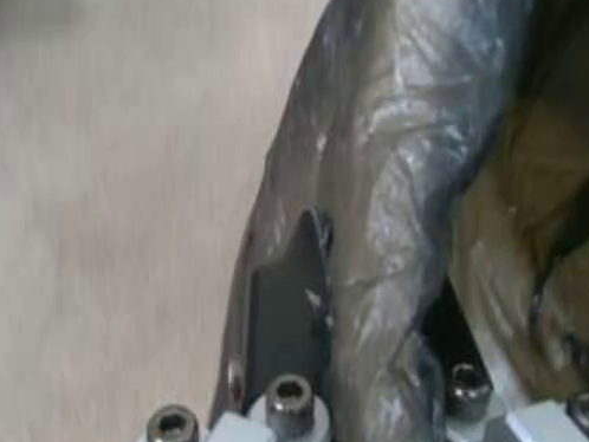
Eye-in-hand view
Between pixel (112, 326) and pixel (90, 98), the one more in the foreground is pixel (112, 326).
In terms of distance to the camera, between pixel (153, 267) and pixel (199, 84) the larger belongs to pixel (199, 84).
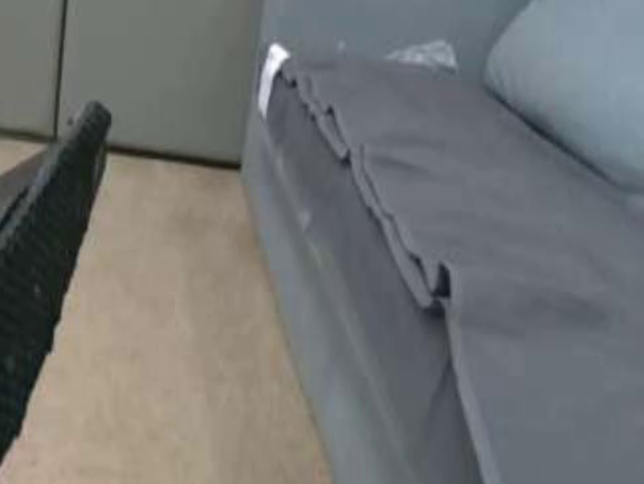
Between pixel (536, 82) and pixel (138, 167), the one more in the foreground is pixel (536, 82).
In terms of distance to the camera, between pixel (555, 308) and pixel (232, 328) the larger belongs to pixel (232, 328).
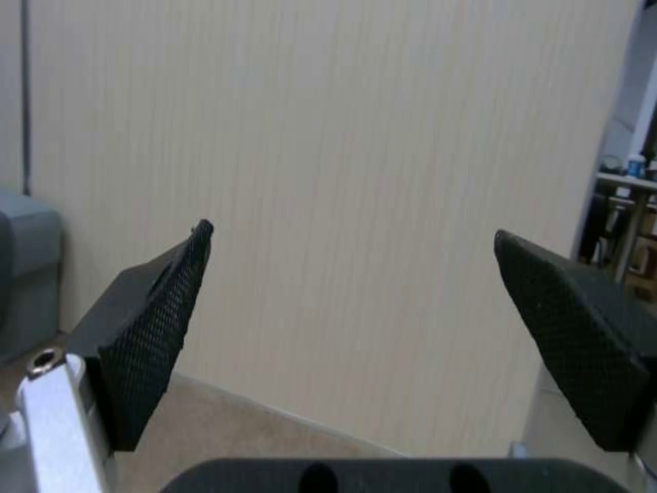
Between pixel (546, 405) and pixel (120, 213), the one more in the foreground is pixel (120, 213).
